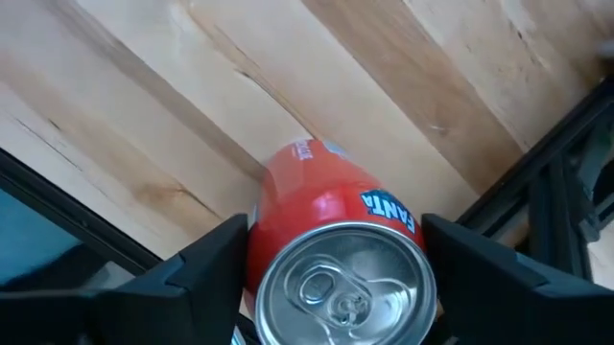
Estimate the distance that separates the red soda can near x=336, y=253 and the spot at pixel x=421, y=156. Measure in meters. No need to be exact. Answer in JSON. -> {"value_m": 0.14}
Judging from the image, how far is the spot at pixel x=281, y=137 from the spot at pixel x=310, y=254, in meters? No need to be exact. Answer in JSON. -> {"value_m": 0.12}
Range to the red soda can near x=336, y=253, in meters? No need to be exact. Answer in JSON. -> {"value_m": 0.08}
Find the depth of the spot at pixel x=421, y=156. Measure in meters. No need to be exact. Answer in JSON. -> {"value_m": 0.20}
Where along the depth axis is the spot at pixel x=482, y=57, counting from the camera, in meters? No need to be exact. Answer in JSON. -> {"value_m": 0.19}
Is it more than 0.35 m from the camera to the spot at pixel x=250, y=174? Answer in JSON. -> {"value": false}
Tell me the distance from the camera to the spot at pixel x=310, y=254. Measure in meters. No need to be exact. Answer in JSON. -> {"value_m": 0.08}
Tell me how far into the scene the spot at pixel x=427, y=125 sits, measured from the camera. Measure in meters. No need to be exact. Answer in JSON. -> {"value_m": 0.20}
